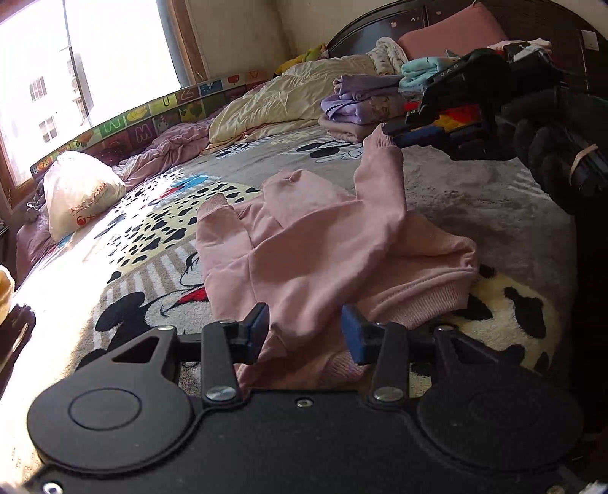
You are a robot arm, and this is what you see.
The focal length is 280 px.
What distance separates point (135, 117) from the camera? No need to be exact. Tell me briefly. Looks like 1367 millimetres.
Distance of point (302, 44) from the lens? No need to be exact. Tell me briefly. Looks like 1718 millimetres.
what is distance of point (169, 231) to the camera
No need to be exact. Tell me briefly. Close to 440 millimetres.
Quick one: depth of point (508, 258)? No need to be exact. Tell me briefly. 202 millimetres.
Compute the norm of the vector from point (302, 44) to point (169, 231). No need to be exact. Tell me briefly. The distance is about 1964 millimetres.
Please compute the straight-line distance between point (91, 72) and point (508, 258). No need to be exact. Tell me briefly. It comes to 2146 millimetres.
